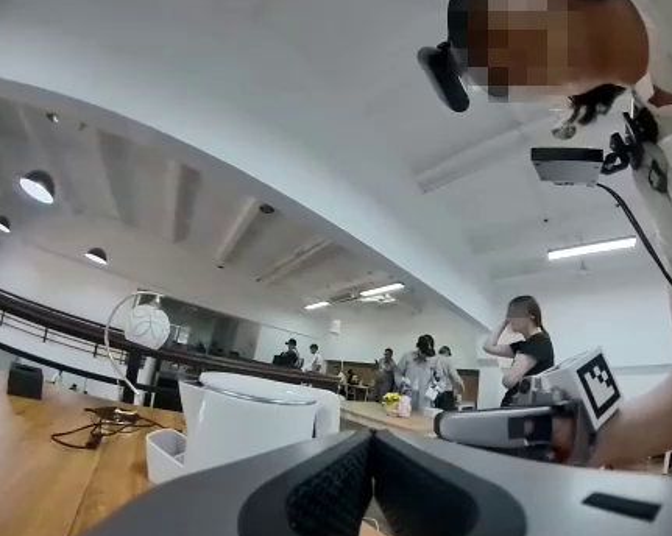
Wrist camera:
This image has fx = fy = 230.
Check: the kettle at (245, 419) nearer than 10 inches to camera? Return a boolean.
true
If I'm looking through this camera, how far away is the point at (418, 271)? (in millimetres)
2597 millimetres
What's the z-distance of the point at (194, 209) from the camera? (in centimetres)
472.0 centimetres
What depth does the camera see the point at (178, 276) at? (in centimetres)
588.9 centimetres
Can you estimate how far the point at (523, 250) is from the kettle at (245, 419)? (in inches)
180.1 inches
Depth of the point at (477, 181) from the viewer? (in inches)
108.6 inches
